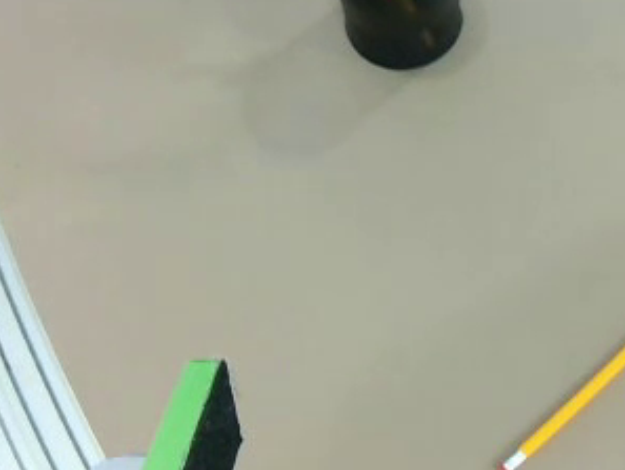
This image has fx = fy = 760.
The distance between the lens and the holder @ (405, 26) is 0.450 metres.
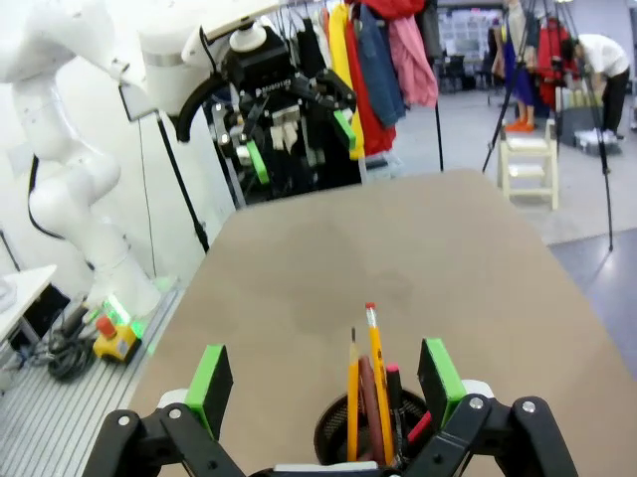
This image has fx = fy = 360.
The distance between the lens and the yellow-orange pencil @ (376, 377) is 0.247 metres.
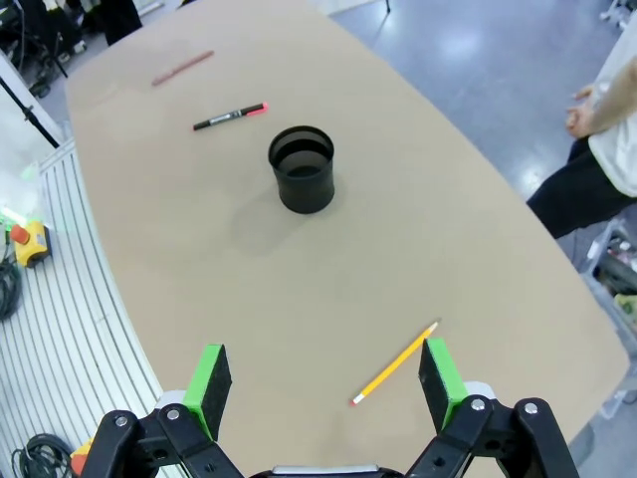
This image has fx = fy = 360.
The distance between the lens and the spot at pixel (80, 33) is 2.082 metres.
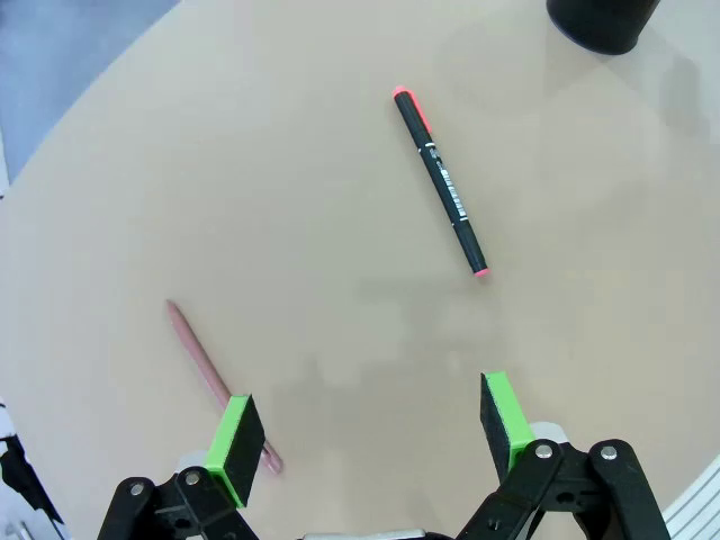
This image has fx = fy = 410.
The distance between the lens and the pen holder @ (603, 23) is 0.210 metres.
